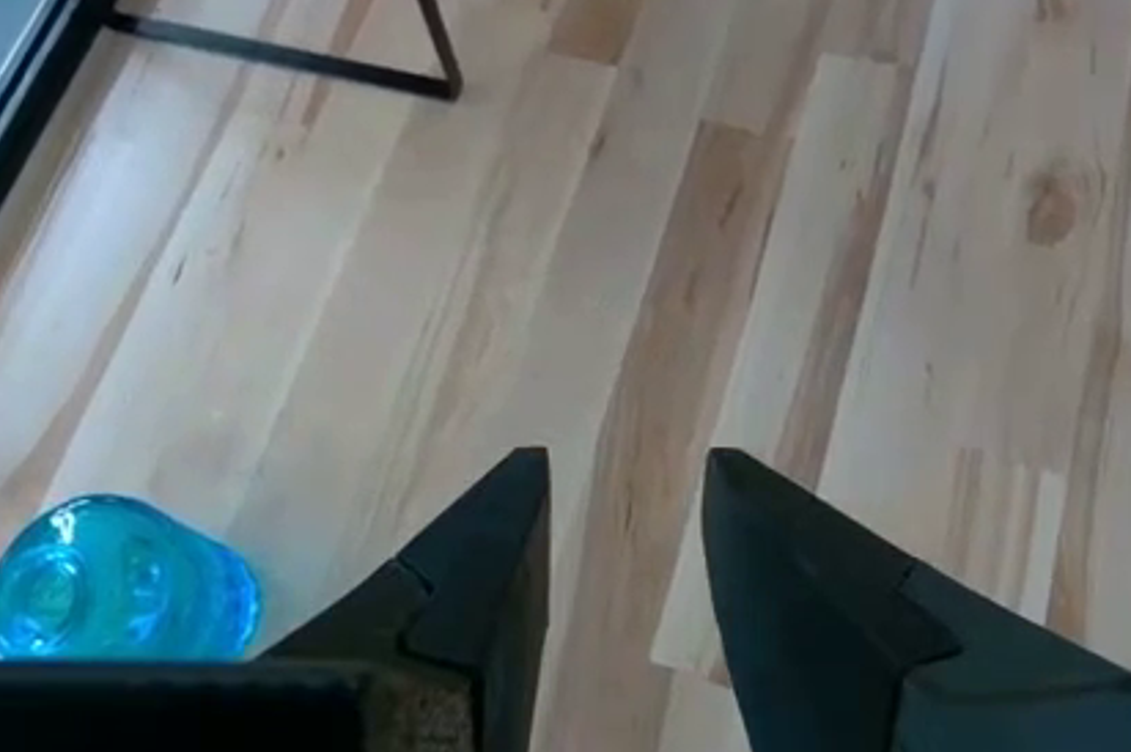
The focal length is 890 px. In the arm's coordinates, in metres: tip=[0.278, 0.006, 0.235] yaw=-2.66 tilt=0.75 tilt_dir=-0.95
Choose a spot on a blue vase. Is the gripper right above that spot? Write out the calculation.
Blue vase: at (116, 585)
Going straight down, the gripper lands at: (671, 631)
Error right in the image ≈ -0.172 m
Error up in the image ≈ 0.009 m
Image right, in the arm's axes = (cos(yaw), sin(yaw)) = (cos(-2.66), sin(-2.66)) = (-0.886, -0.463)
Image up, in the arm's axes = (-sin(yaw), cos(yaw)) = (0.463, -0.886)
Move = error right · image right + error up · image up = -0.172 · (-0.886, -0.463) + 0.009 · (0.463, -0.886) = (0.157, 0.072) m
Target = tip + move = (0.278, 0.006) + (0.157, 0.072) = (0.435, 0.078) m
Distance to move = √(0.157² + 0.072²) = 0.173 m
Lined up (within 0.02 m)? 0.173 ≥ 0.02, so no
